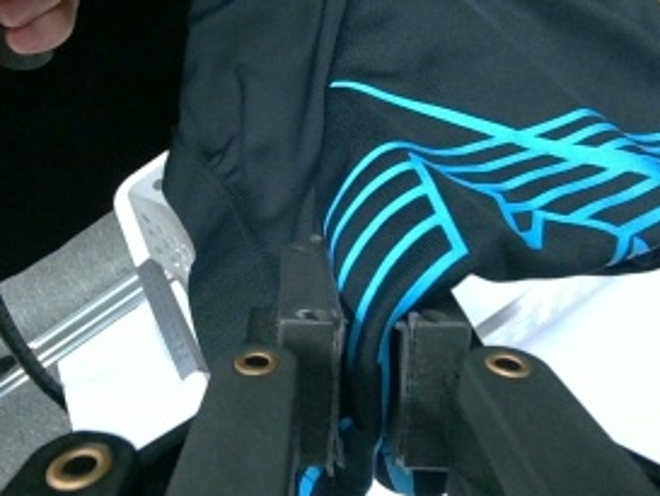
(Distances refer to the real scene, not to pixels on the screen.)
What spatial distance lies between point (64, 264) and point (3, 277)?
155mm

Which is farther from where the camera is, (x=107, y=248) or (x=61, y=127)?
(x=107, y=248)

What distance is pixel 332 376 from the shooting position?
80 millimetres

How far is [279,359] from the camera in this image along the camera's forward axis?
0.235 feet

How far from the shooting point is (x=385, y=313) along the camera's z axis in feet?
0.28

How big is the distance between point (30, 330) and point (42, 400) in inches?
7.12

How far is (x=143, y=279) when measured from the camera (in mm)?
280

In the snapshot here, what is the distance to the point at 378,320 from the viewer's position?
0.283 feet

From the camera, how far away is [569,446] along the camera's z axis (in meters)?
0.06

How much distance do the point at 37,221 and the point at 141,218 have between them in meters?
0.93

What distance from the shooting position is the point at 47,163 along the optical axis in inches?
38.42

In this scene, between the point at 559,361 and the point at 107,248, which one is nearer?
the point at 559,361

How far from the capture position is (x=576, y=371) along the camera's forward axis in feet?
0.93

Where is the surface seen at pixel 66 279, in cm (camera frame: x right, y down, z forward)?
(-65.8, 7.9, 126.9)

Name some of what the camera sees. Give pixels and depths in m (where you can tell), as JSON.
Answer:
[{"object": "printed cloth", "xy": [511, 131]}, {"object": "basket", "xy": [153, 233], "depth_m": 0.314}]

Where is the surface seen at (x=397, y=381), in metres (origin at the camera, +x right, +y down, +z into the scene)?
(0.010, 0.021, 0.082)

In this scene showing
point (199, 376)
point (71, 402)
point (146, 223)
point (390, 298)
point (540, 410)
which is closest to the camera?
point (540, 410)
